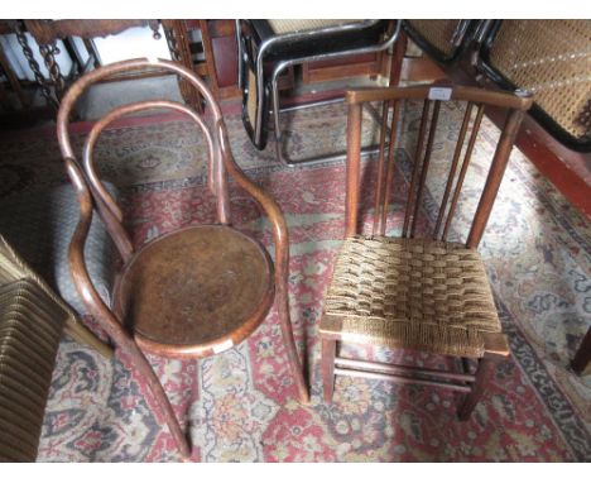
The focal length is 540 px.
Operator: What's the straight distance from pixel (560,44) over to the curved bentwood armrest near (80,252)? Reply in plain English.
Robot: Looks like 5.4ft.
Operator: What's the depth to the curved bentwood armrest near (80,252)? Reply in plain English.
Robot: That's 4.2ft.
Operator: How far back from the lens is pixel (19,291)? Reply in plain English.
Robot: I'd estimate 5.1ft.
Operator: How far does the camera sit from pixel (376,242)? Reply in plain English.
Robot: 5.8ft, roughly.
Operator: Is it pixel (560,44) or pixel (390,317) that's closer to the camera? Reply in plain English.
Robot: Pixel (390,317) is nearer.
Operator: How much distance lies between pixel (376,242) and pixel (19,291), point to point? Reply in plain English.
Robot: About 3.6ft apart.
